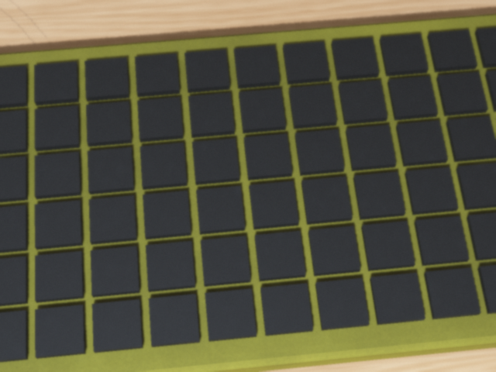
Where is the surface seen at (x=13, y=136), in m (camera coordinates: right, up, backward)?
(-0.086, 0.018, -0.301)

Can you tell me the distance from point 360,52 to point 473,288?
0.325 feet

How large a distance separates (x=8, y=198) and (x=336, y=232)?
0.382ft

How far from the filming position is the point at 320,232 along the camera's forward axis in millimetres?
288

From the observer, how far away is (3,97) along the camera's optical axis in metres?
0.307

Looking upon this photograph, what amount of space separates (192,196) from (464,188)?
3.84 inches

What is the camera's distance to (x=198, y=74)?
31.2cm

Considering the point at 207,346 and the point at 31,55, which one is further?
the point at 31,55

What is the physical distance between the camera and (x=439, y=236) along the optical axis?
0.288 metres

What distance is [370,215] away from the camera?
0.291 metres

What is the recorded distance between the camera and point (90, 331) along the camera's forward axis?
0.277 meters

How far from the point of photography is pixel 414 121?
1.012 feet

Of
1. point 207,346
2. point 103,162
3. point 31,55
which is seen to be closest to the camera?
point 207,346

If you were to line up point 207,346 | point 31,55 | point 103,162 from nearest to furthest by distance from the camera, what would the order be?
point 207,346
point 103,162
point 31,55

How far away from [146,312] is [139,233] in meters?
0.029

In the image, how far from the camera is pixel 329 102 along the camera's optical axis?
0.308 meters

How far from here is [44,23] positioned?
34.0 centimetres

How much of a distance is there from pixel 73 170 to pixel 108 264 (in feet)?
0.126

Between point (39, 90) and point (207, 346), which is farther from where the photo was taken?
point (39, 90)

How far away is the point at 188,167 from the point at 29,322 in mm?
77

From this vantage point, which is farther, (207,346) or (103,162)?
(103,162)

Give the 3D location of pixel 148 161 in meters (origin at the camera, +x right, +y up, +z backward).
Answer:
(-0.036, 0.009, -0.298)

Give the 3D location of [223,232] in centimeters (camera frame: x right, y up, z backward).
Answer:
(-0.9, -1.6, -29.0)
